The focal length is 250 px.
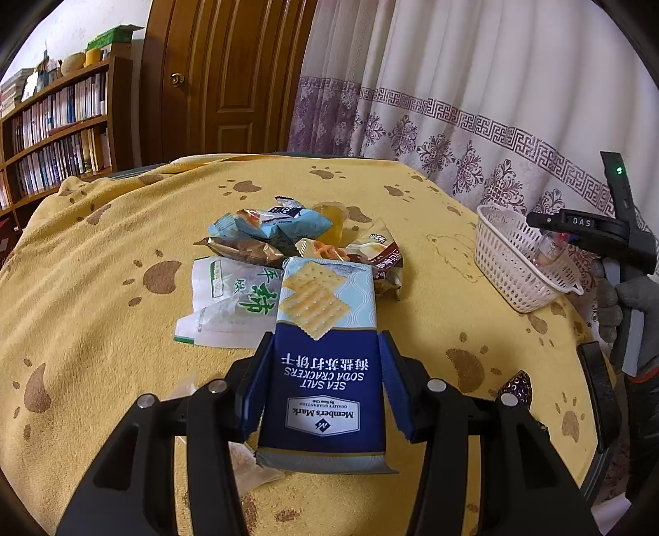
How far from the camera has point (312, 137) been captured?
95.2cm

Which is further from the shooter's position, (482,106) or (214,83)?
(214,83)

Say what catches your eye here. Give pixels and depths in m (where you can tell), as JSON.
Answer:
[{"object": "cracker packet", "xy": [325, 351], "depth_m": 0.112}, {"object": "small orange jelly cup", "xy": [331, 215], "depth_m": 0.264}, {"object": "yellow paw-print blanket", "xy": [103, 330]}]

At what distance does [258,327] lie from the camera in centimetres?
17.1

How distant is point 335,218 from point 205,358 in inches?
7.32

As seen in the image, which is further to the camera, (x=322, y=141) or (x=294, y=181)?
(x=322, y=141)

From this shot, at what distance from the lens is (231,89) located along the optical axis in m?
0.937

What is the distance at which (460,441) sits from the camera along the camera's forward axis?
0.163 feet

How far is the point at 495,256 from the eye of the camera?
254 mm

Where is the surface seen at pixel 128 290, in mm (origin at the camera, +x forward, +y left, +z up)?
(175, 178, -16)

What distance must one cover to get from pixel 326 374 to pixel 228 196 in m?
0.297

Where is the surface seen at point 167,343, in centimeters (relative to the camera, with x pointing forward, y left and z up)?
(15.4, 11.8, -5.2)

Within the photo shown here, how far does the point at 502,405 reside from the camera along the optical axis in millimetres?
59

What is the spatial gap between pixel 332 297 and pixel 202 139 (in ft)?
4.303

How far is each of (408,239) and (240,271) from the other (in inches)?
8.90

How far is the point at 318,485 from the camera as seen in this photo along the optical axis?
108mm

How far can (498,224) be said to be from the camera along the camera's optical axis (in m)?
0.320

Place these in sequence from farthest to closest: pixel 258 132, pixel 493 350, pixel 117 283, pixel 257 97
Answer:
1. pixel 258 132
2. pixel 257 97
3. pixel 493 350
4. pixel 117 283
